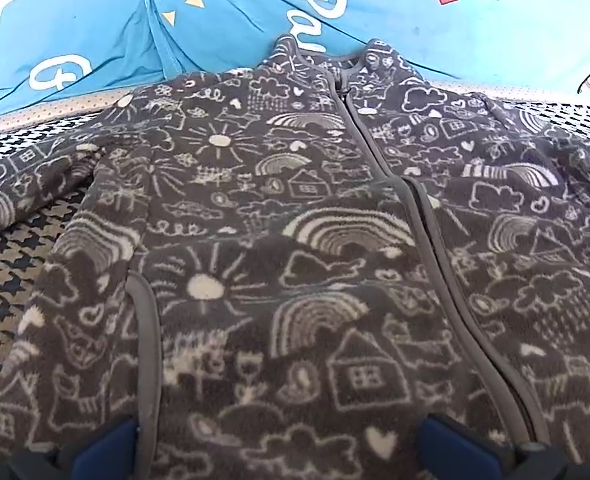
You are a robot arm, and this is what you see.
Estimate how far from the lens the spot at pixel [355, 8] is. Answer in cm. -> 51.1cm
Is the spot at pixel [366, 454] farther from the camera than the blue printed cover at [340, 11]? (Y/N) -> N
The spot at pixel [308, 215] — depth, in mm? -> 254mm
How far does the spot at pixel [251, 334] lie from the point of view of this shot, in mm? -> 169mm
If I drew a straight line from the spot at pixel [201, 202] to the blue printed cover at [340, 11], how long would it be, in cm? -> 35.0cm
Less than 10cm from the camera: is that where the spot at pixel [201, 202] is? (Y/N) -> N
